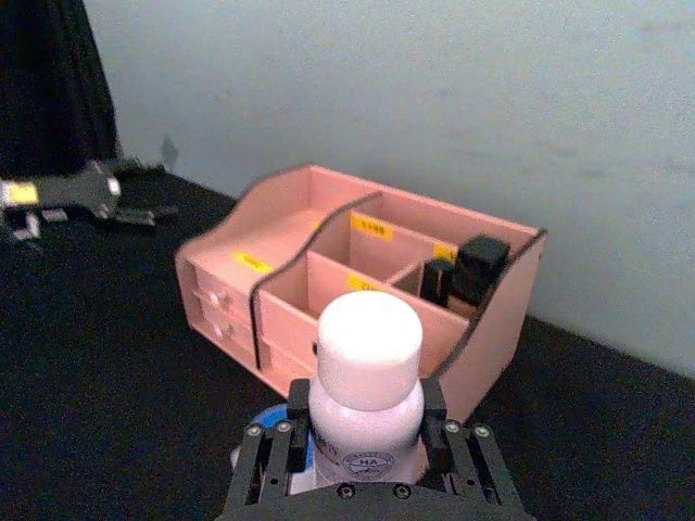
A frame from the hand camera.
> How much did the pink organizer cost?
Can't tell from the photo.
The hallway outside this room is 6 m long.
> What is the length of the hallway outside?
6 m
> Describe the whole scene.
A pink desk organizer with open compartments, small drawers and yellow labels sits on a black surface in front of a pale wall. In the foreground, a black gripper has a white bottle between its jaws. Another device is blurry at the left, near a dark curtain.
> If I'm looking through this camera, how far away is the surface at (127, 356) in m?
~0.413 metres
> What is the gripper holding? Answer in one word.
Bottle
> Along the viewing direction, how far away is the white-capped bottle at (368, 347) in m?
~0.124 metres
